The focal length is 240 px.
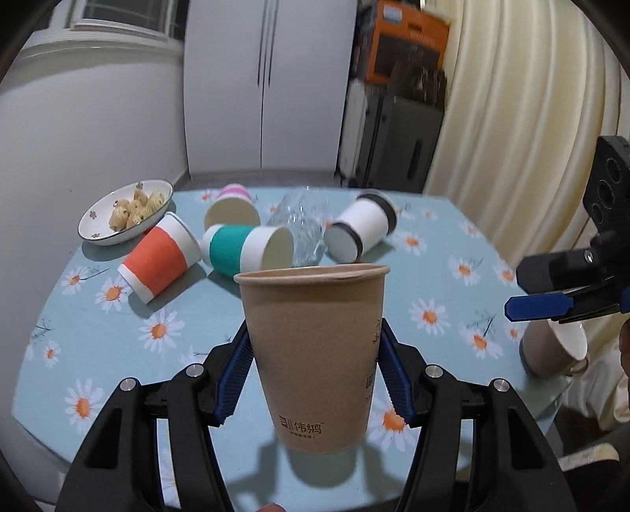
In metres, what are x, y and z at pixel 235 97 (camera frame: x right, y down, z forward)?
(-0.481, -0.992, 1.141)

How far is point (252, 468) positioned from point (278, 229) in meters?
0.220

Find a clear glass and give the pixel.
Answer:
[305, 229]

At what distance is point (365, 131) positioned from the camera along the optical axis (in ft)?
3.800

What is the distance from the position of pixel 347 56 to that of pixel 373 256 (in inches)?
56.17

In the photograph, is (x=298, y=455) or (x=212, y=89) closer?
(x=298, y=455)

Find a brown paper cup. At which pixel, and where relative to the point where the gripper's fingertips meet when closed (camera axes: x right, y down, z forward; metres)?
(315, 355), offset (0.000, -0.003, -0.049)

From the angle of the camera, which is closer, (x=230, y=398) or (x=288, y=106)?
(x=230, y=398)

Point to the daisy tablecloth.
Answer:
(99, 355)

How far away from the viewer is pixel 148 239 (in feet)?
0.729

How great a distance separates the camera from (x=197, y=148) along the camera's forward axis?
130.8 centimetres

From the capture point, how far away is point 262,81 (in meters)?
1.105

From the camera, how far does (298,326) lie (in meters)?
0.080

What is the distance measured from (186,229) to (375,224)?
9.07 inches

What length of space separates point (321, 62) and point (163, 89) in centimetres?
91.0

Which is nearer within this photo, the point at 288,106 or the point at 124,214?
the point at 124,214

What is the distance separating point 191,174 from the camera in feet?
4.640

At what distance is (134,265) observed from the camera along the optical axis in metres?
0.204

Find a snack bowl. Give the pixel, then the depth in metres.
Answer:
(126, 211), 0.321 metres

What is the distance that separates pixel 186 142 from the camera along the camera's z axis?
4.140ft

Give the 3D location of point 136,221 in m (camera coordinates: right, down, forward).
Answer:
(-0.280, -0.067, 0.300)
